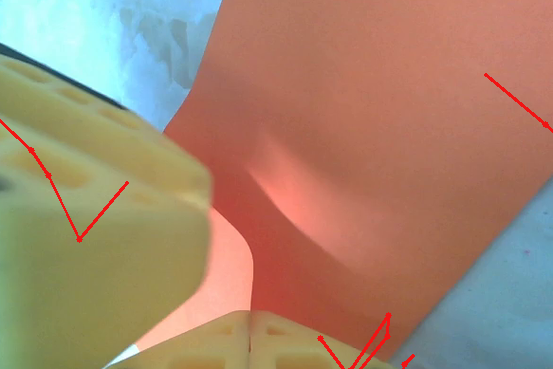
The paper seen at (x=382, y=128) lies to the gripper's right.
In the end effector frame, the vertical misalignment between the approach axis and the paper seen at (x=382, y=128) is 48 mm up.
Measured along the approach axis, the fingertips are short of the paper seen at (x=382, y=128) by 13 mm.
